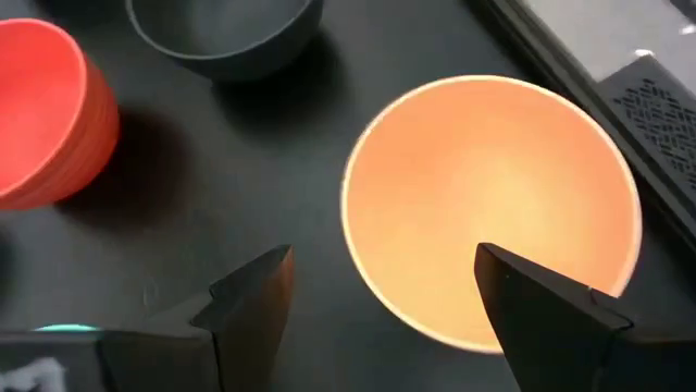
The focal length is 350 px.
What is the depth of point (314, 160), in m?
0.284
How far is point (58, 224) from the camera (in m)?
0.295
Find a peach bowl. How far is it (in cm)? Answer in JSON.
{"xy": [484, 164], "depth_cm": 24.6}
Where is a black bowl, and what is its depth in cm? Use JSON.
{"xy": [233, 38], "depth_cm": 32.4}
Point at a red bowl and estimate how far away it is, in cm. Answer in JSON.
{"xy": [59, 109], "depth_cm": 30.2}
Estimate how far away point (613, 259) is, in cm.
17.9
